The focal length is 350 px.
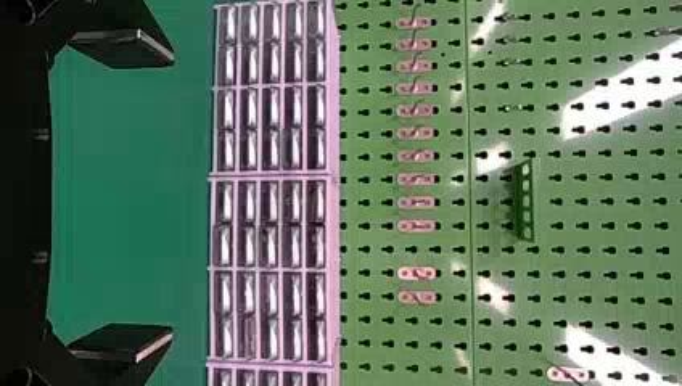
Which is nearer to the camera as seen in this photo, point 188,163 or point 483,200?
point 188,163

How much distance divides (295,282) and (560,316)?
1.782 ft

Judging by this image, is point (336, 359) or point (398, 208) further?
point (398, 208)

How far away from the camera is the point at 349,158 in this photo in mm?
771

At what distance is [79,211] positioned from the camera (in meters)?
0.361

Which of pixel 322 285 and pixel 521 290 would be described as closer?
pixel 322 285

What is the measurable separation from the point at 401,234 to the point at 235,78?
45.5 cm

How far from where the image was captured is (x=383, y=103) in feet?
2.525

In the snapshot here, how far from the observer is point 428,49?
766mm

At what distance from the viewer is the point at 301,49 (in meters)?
0.634

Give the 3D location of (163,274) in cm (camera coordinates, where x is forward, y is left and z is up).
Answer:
(50.5, 26.2, -11.4)

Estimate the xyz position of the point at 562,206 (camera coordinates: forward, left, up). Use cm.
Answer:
(71.5, -45.5, -2.2)

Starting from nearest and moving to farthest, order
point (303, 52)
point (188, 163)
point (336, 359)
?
point (188, 163)
point (303, 52)
point (336, 359)

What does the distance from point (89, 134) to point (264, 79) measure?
0.334 metres

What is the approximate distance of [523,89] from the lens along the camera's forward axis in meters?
0.739

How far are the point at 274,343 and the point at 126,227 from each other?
0.319 meters

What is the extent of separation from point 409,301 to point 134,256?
20.58 inches

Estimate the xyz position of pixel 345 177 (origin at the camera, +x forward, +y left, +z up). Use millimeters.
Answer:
(776, -5, 41)

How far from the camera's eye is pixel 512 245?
2.361ft

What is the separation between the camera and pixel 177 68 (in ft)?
1.779

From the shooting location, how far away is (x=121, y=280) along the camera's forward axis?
42.3 cm

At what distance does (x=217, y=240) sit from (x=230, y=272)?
0.205 ft

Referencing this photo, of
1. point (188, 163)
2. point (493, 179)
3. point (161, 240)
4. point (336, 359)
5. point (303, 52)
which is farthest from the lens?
point (493, 179)
